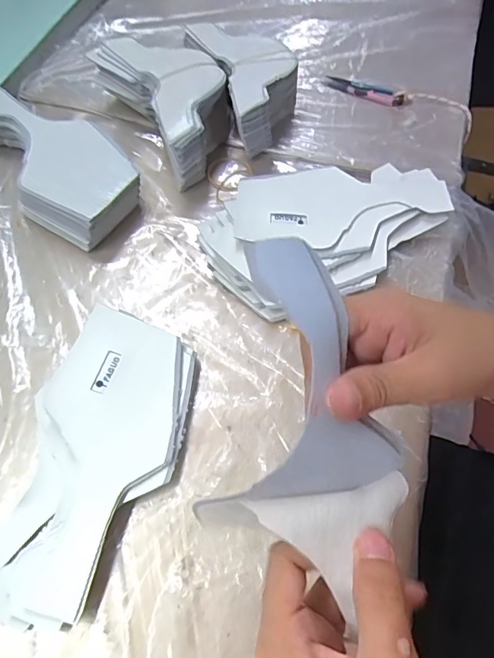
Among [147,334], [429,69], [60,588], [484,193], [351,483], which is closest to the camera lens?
[351,483]

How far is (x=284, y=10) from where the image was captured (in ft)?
2.11

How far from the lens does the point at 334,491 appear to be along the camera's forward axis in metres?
0.22

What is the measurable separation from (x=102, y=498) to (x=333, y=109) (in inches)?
19.01

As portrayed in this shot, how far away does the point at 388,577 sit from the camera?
186 millimetres

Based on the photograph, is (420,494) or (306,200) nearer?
(420,494)

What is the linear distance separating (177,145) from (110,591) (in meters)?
0.38

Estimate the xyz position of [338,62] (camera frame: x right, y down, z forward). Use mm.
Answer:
(117, -341, 583)

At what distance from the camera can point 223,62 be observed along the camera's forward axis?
50.0 cm

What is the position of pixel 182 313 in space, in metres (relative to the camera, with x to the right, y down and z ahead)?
(-0.059, -0.014, 0.413)

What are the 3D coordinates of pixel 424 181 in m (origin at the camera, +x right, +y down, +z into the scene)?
(0.179, -0.149, 0.459)

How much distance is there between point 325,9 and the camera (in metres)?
0.64

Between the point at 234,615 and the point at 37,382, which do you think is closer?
the point at 234,615

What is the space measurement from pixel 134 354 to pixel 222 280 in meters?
0.11

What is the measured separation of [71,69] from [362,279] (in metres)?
0.45

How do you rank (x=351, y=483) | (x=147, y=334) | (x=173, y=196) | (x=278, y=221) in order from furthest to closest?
1. (x=173, y=196)
2. (x=278, y=221)
3. (x=147, y=334)
4. (x=351, y=483)

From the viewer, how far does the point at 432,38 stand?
0.61 metres

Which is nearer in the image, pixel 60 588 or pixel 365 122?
pixel 60 588

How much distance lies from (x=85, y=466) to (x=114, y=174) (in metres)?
0.27

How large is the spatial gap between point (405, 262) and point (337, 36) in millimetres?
374

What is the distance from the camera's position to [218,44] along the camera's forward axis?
0.51 meters

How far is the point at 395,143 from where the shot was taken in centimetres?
50.3

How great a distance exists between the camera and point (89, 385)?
0.36 metres
